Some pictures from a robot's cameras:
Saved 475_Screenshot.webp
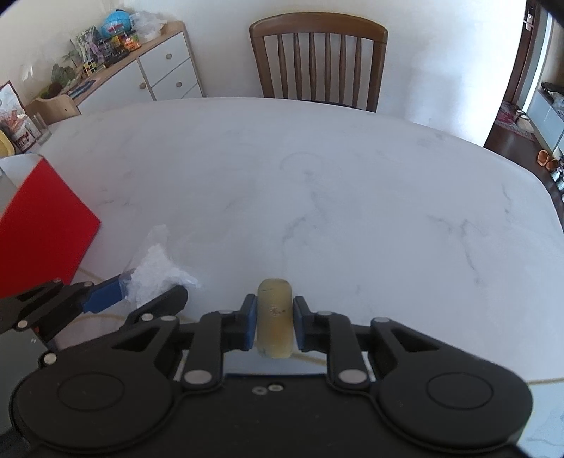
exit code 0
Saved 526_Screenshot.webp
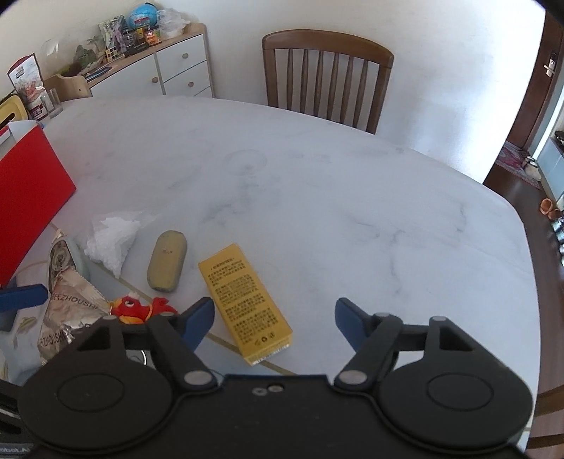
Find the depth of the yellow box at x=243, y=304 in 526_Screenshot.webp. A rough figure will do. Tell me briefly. About 149 millimetres.
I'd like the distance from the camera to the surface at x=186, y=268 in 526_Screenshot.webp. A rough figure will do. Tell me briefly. 200 millimetres, roughly.
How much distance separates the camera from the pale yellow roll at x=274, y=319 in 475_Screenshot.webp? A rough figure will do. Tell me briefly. About 136 millimetres.
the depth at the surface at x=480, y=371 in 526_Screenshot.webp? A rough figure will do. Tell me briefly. Roughly 47 millimetres.
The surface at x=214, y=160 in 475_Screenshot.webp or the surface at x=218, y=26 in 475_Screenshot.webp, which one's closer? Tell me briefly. The surface at x=214, y=160 in 475_Screenshot.webp, it seems.
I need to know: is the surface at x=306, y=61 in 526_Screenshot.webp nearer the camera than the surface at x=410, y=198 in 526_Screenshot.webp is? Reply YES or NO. NO
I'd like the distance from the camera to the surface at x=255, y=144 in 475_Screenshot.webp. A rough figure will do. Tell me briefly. Around 280 millimetres.
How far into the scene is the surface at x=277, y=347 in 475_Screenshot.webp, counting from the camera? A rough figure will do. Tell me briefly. 134 millimetres from the camera.
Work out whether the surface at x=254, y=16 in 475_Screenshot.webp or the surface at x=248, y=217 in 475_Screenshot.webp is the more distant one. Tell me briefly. The surface at x=254, y=16 in 475_Screenshot.webp, by depth.
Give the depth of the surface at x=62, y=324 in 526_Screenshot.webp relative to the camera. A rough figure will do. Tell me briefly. Estimated at 124 millimetres.
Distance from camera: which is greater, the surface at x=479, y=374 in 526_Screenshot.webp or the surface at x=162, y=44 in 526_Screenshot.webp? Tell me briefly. The surface at x=162, y=44 in 526_Screenshot.webp.
